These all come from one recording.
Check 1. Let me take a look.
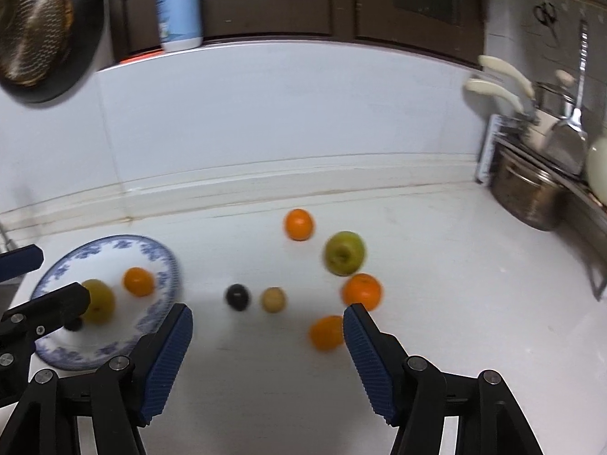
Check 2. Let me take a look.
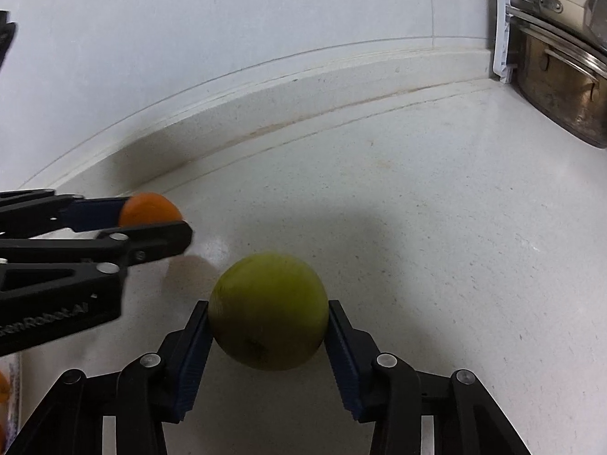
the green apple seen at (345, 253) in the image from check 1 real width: 47 mm
